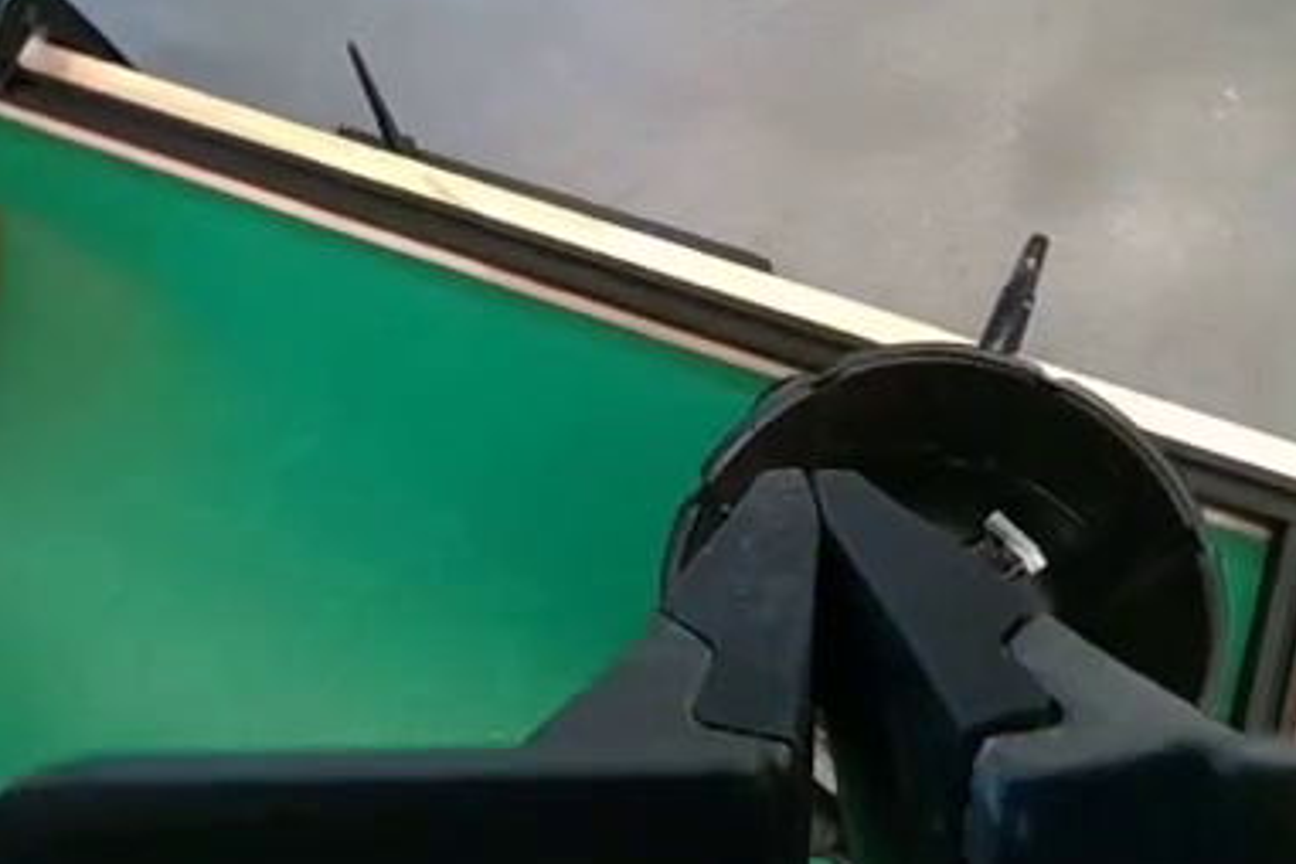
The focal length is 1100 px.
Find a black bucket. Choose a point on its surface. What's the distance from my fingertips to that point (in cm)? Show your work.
Where the fingertips would meet: at (827, 515), depth ≈ 10.9 cm
Black bucket: at (1008, 457), depth ≈ 43.8 cm
Ahead = object depth - fingertip depth = 43.8 - 10.9 = 32.9 cm
Right of the fingertips ≈ 10.4 cm
Down from the fingertips ≈ 3.3 cm
Distance = sqrt(ahead^2 + right^2 + down^2) = sqrt(32.9^2 + 10.4^2 + 3.3^2) = 34.7 cm
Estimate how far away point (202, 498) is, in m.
0.542
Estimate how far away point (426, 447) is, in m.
0.540
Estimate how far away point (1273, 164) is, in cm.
150.1
